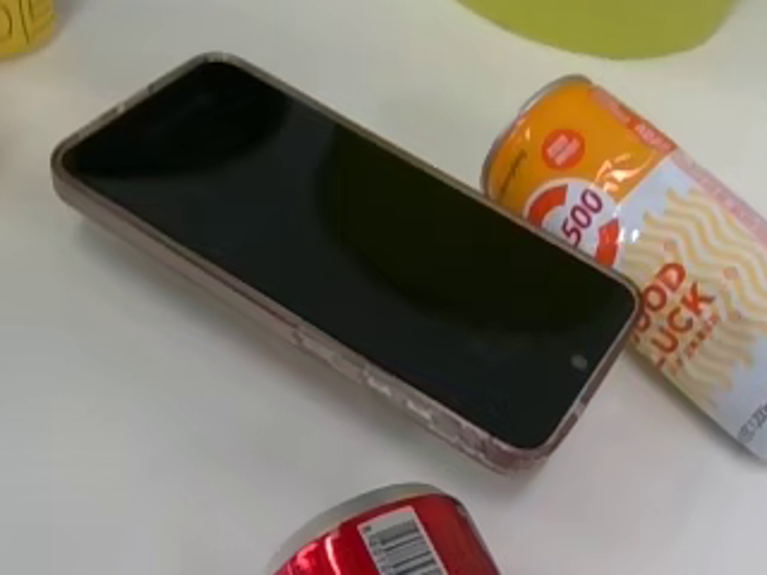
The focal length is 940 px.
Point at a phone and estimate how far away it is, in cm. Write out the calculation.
Pixel: (485, 331)
Endpoints: (123, 106), (590, 393)
Apparent span = sqrt((590 - 123)^2 + (393 - 106)^2) = 548 px
Real span: about 16.1 cm
Distance = focal length * real span / apparent span = 940 * 16.1 / 548 = 27.6 cm
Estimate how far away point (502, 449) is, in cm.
23.1
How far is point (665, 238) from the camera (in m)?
0.28
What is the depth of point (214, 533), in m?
0.25
